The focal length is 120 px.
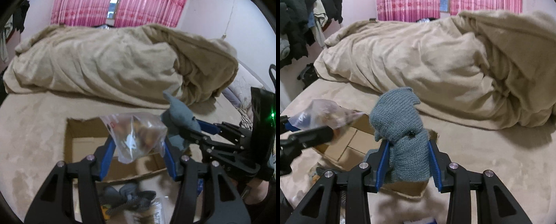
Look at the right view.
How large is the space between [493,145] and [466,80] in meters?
0.18

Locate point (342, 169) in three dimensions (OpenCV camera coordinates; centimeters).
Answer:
(-11.9, 9.4, 15.3)

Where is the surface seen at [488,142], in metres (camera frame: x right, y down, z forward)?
(0.191, 0.081, 0.283)

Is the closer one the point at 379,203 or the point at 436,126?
the point at 379,203

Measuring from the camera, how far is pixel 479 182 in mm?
65

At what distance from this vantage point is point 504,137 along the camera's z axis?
0.951 feet

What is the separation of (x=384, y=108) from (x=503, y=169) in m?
0.31

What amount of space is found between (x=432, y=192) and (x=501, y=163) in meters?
0.19

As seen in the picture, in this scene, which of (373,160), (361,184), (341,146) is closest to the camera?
(361,184)

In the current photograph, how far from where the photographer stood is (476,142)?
0.932 feet

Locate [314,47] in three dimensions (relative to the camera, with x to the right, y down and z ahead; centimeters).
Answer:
(-137.2, -88.2, 100.4)

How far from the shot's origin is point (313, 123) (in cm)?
11.7

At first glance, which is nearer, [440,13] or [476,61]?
[476,61]

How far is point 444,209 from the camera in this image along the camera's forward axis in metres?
0.17

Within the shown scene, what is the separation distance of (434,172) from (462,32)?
1.485 ft

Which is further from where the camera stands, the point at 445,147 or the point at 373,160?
the point at 445,147

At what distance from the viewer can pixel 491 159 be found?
0.806ft

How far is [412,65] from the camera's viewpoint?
0.30m

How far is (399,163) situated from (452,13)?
2631 millimetres

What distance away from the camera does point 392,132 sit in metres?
0.11

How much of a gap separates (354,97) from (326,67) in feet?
1.02

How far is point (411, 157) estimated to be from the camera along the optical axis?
0.11 metres

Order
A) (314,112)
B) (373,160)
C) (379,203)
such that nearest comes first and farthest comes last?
(373,160)
(314,112)
(379,203)
